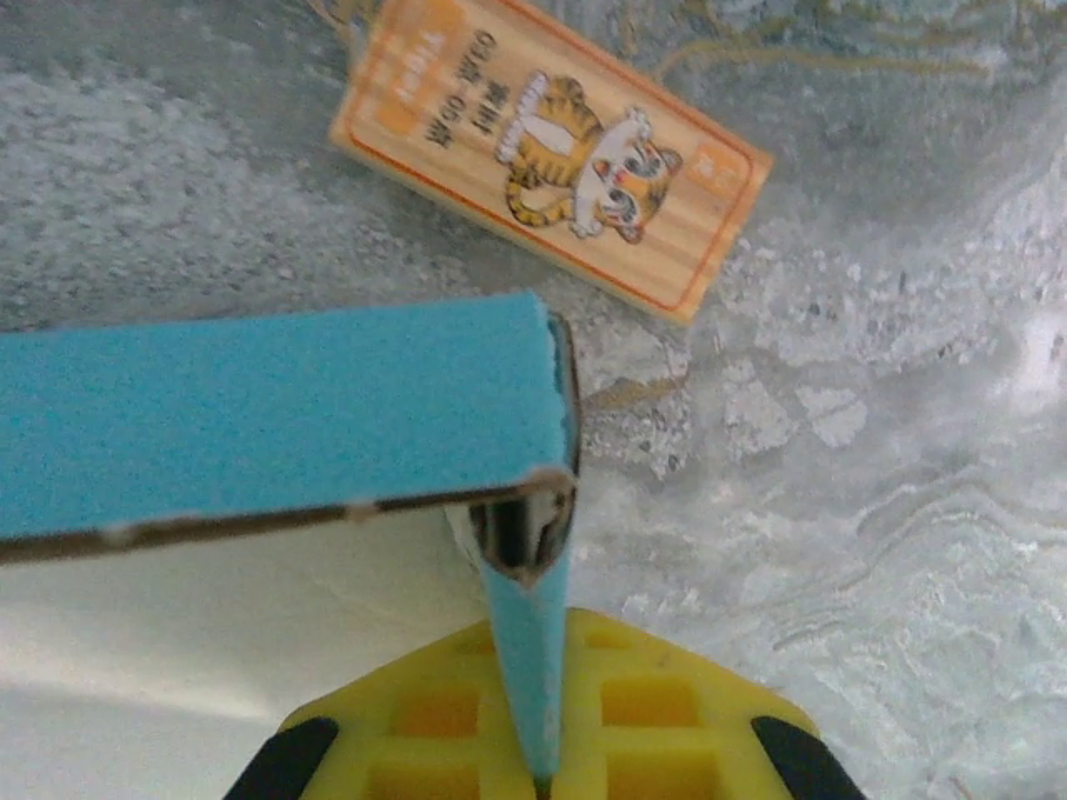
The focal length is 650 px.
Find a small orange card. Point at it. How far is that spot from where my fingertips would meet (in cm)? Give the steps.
Where the fingertips would meet: pixel (543, 647), depth ≈ 9.3 cm
Small orange card: pixel (479, 100), depth ≈ 8.9 cm
Ahead = object depth - fingertip depth = 8.9 - 9.3 = -0.4 cm
Right of the fingertips ≈ -0.9 cm
Down from the fingertips ≈ -7.7 cm
Total distance = √(ahead² + right² + down²) = √((-0.4)² + (-0.9)² + (-7.7)²) = 7.8 cm
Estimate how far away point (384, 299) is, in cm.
10.9
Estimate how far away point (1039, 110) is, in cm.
11.9
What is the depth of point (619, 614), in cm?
13.3
